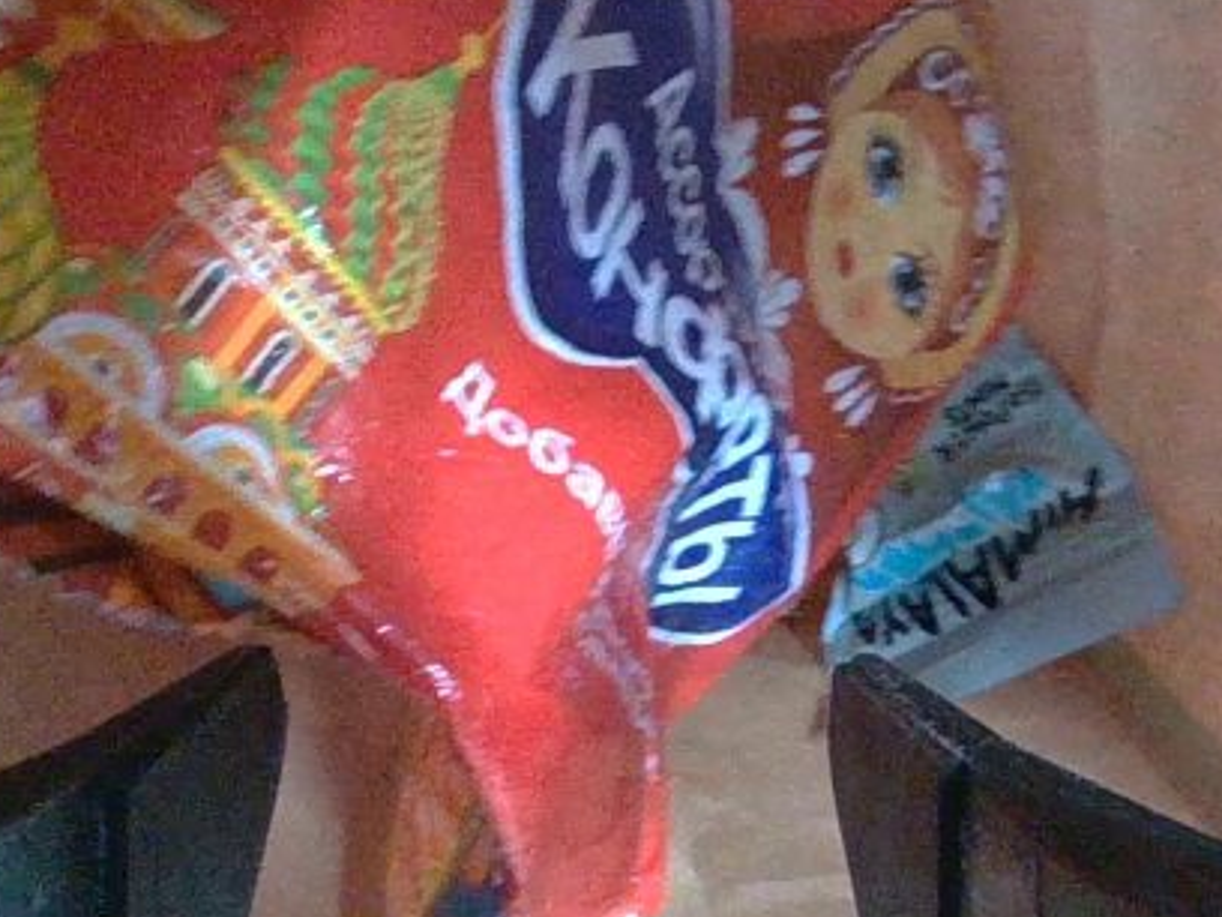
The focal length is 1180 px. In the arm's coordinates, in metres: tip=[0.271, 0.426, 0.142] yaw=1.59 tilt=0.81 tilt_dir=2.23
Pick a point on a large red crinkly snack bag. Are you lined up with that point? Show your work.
Large red crinkly snack bag: pixel (522, 202)
Spot straight below the gripper: (576, 658)
Gap right in the image ≈ -0.003 m
Gap up in the image ≈ 0.056 m
Image right, in the arm's axes = (cos(yaw), sin(yaw)) = (cos(1.59), sin(1.59)) = (-0.019, 1.000)
Image up, in the arm's axes = (-sin(yaw), cos(yaw)) = (-1.000, -0.019)
Move = gap right · image right + gap up · image up = -0.003 · (-0.019, 1.000) + 0.056 · (-1.000, -0.019) = (-0.056, -0.004) m
New position = tip + move = (0.271, 0.426) + (-0.056, -0.004) = (0.215, 0.422) m
Length of the move = √((-0.056)² + (-0.004)²) = 0.056 m
Lined up (within 0.02 m)? 0.056 ≥ 0.02, so no
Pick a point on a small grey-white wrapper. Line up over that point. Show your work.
Small grey-white wrapper: pixel (1001, 546)
Spot straight below the gripper: (576, 658)
Gap right in the image ≈ 0.165 m
Gap up in the image ≈ -0.050 m, after correcting for the viewing angle (in raw pixels, the point is above the landing spot)
Image right, in the arm's axes = (cos(yaw), sin(yaw)) = (cos(1.59), sin(1.59)) = (-0.019, 1.000)
Image up, in the arm's axes = (-sin(yaw), cos(yaw)) = (-1.000, -0.019)
Move = gap right · image right + gap up · image up = 0.165 · (-0.019, 1.000) + (-0.050) · (-1.000, -0.019) = (0.047, 0.166) m
New position = tip + move = (0.271, 0.426) + (0.047, 0.166) = (0.318, 0.592) m
Length of the move = √(0.047² + 0.166²) = 0.173 m
Lined up before moving (within 0.02 m)? 0.173 ≥ 0.02, so no
